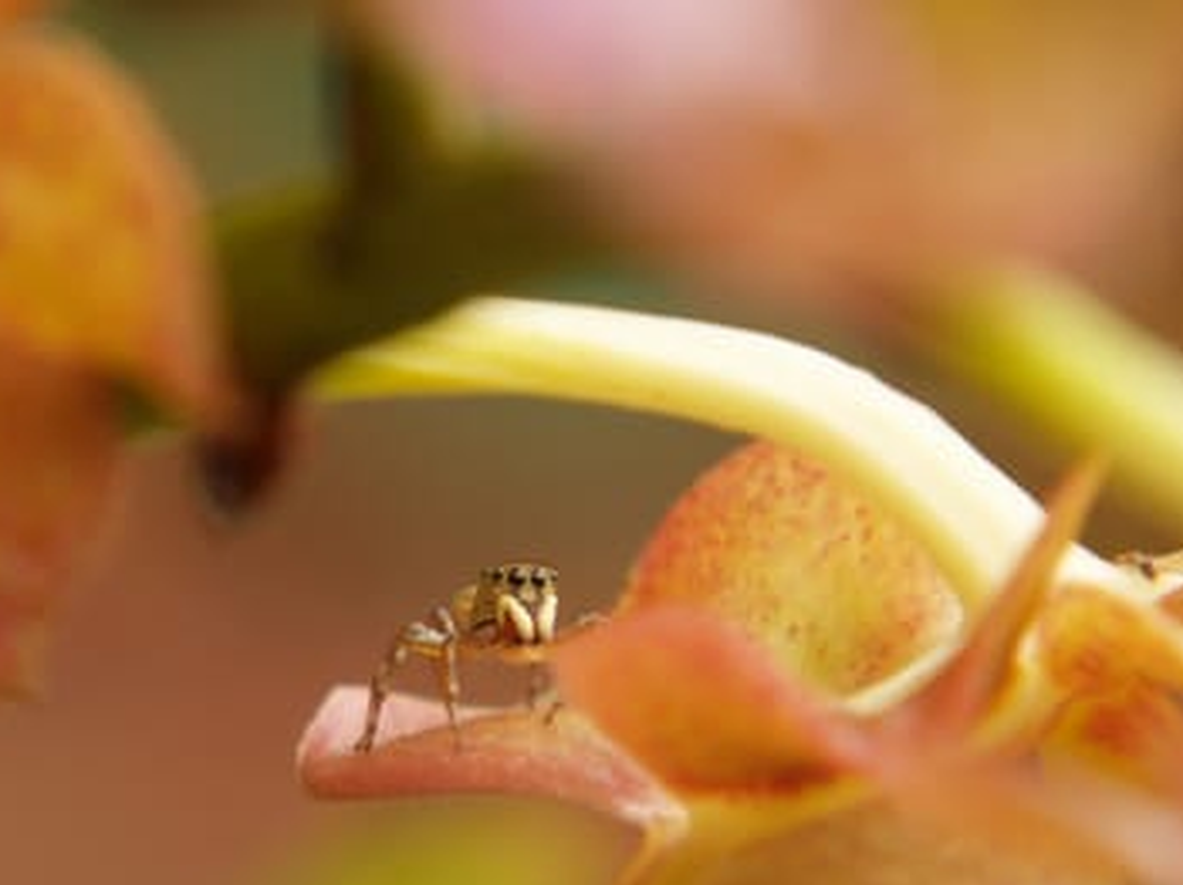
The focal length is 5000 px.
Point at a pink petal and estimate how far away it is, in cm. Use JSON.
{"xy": [704, 704], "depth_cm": 12.3}
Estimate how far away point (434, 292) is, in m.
0.101
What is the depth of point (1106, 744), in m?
0.135
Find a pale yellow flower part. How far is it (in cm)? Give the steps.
Position in the image: (728, 400)
Edge pixels: (349, 352), (1127, 582)
Size in pixels = sqrt((1127 - 349)**2 + (582 - 352)**2) = 811 px
Physical size ~ 2.2 cm
Depth = focal length * physical size / size in pixels = 5000 * 2.2 / 811 = 13.6 cm
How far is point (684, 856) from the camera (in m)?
0.137
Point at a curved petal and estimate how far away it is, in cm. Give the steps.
Position in the image: (474, 758)
Edge pixels: (302, 738), (670, 798)
Size in pixels = sqrt((670 - 302)**2 + (798 - 738)**2) = 373 px
Physical size ~ 1.1 cm
Depth = focal length * physical size / size in pixels = 5000 * 1.1 / 373 = 14.7 cm
